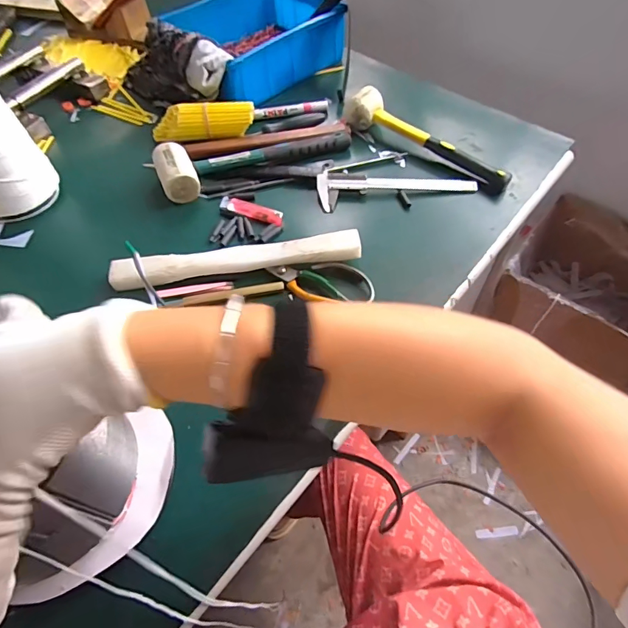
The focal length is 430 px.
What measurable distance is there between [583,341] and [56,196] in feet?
3.311

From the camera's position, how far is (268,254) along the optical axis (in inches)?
20.84

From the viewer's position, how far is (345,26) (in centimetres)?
81.9

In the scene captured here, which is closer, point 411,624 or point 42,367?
point 42,367

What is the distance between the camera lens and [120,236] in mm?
611

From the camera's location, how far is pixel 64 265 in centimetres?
58.4

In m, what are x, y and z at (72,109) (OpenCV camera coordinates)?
(-0.406, -0.344, 0.797)

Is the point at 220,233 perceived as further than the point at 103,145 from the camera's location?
No

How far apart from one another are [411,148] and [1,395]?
643mm

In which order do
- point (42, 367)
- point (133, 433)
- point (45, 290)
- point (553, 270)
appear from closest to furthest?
point (42, 367) < point (133, 433) < point (45, 290) < point (553, 270)

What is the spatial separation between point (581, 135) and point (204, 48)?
115.9cm

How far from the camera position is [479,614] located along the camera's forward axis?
436 millimetres

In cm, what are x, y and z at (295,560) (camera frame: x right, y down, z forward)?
(-4.1, 61.3, 101.6)

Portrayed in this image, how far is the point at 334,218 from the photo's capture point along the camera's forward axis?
614 millimetres

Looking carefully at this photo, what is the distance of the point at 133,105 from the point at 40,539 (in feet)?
2.372

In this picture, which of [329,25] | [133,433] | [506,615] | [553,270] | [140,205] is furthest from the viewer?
[553,270]

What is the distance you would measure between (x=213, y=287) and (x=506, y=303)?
0.716 meters

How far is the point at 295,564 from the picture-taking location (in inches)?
39.86

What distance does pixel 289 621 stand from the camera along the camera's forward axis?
3.100 ft

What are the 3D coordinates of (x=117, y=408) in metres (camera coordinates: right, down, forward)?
(-0.085, 0.043, 0.193)

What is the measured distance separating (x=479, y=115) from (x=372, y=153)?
1.110 feet

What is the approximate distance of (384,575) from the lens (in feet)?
1.686

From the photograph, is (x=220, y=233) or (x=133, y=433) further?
(x=220, y=233)
